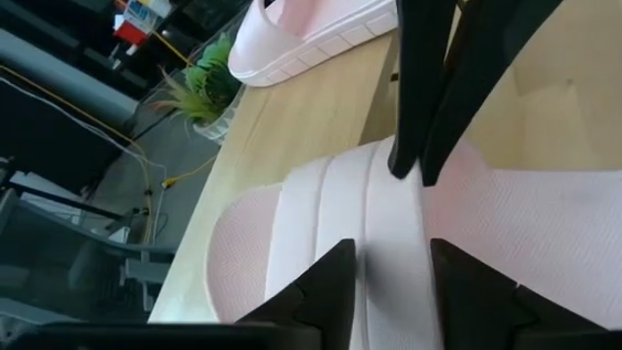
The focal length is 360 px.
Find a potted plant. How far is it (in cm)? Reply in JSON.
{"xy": [204, 101], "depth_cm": 46.3}
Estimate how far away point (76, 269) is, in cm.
115.2
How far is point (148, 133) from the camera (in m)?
4.235
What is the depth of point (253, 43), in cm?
29.3
